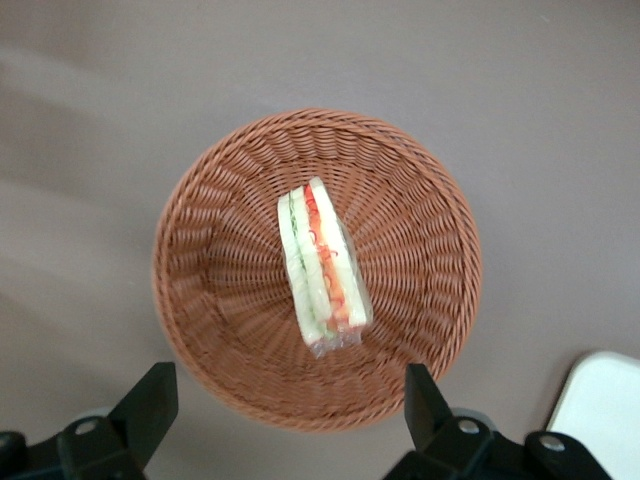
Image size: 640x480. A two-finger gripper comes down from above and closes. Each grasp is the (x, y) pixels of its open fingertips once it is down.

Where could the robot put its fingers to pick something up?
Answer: [[279, 293], [368, 267]]

